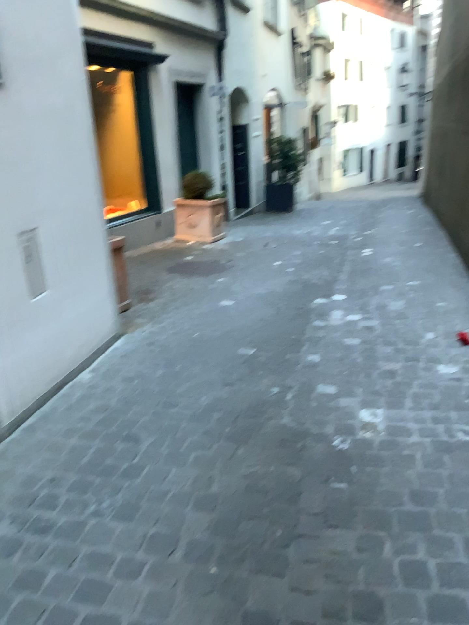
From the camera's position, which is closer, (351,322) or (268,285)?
(351,322)

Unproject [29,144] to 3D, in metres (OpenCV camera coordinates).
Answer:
(-0.96, -0.76, 2.44)

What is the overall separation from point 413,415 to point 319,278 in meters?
2.60

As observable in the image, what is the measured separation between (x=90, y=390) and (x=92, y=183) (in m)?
1.24

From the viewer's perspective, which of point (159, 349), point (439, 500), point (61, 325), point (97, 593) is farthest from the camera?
point (159, 349)

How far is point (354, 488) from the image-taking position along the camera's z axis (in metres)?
1.91

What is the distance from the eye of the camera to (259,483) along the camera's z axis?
1.96m

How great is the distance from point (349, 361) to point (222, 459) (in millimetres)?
1229

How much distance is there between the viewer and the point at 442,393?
261cm

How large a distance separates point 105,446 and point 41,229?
1.11m

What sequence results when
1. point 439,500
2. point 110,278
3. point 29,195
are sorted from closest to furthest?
point 439,500 < point 29,195 < point 110,278

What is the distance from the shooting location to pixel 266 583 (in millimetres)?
1505

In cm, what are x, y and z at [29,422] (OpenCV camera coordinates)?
(-94, 54, 239)

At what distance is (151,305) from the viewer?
4.23 meters

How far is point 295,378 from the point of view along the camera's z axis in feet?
9.34

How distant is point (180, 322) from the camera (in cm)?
379

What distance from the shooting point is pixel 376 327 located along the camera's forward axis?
3.59m

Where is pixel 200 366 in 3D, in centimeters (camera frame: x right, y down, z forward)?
(-19, 35, 301)

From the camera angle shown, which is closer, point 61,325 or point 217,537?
point 217,537

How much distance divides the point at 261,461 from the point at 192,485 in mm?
312

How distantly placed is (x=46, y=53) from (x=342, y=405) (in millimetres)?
2276

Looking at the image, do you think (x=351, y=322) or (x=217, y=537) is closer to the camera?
(x=217, y=537)

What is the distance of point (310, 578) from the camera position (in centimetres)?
152
